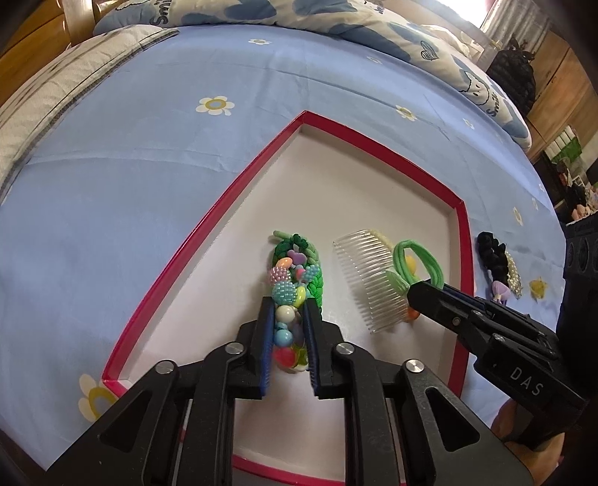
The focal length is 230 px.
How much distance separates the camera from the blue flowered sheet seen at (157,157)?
17.9 centimetres
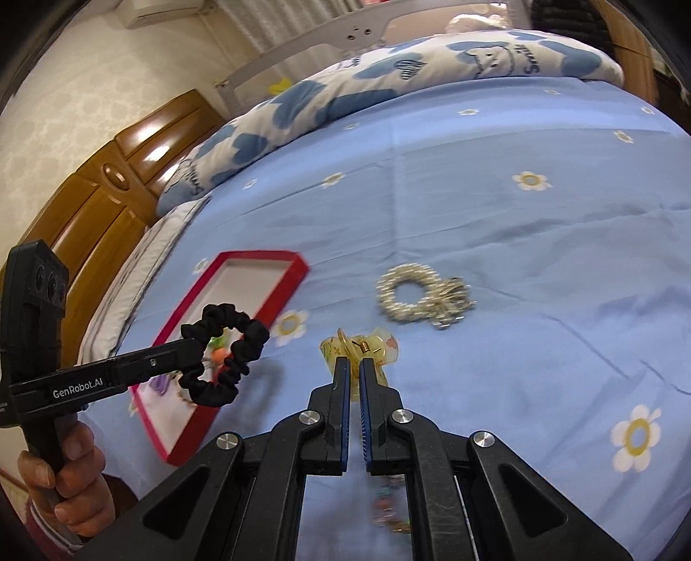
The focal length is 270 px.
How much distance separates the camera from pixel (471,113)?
42.7 centimetres
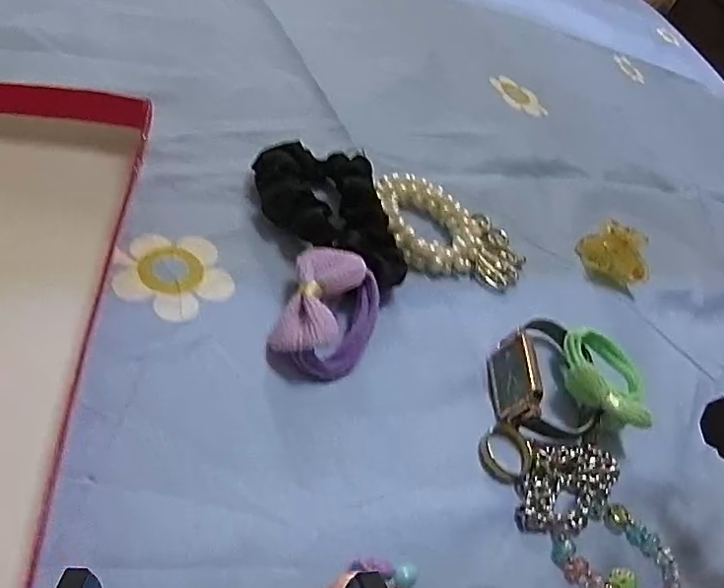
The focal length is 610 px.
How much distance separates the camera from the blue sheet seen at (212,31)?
36.3 centimetres
